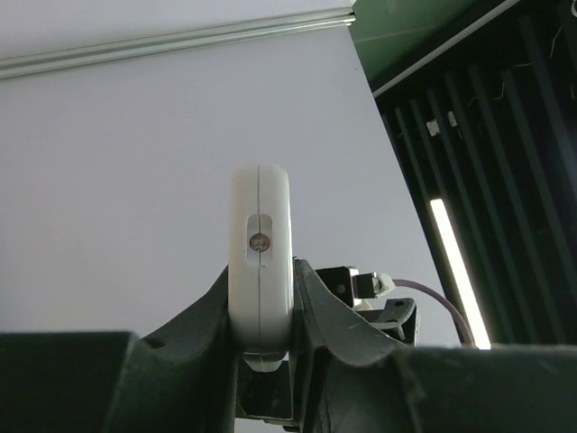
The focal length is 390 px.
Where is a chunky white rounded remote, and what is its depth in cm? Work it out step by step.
Position in the image: (261, 238)
Endpoints: (228, 269), (291, 269)
Apparent size = 291 - 228 = 63 px
Real size ~ 1.7 cm
Distance = focal length * real size / apparent size = 390 * 1.7 / 63 = 10.5 cm
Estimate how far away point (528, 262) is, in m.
2.226
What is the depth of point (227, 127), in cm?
85.2
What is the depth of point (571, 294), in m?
2.082
